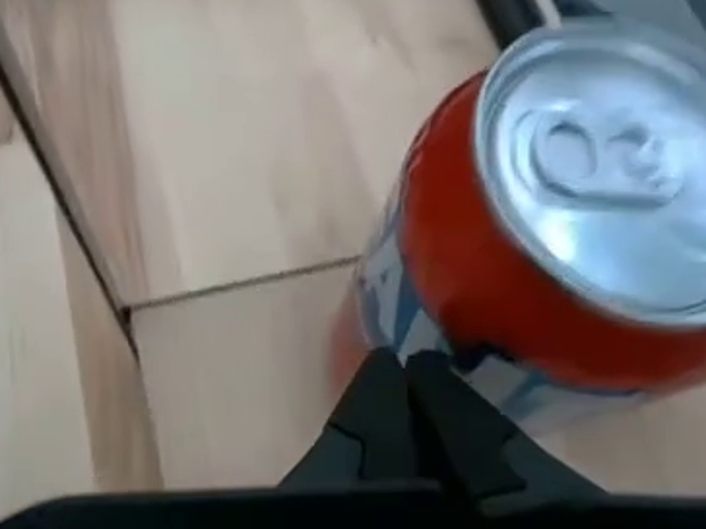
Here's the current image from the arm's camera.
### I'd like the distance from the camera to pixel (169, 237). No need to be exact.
approximately 26 centimeters

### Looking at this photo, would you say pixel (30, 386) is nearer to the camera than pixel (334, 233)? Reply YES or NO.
YES

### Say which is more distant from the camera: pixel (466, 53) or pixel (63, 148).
pixel (466, 53)

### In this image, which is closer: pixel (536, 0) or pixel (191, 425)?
pixel (191, 425)

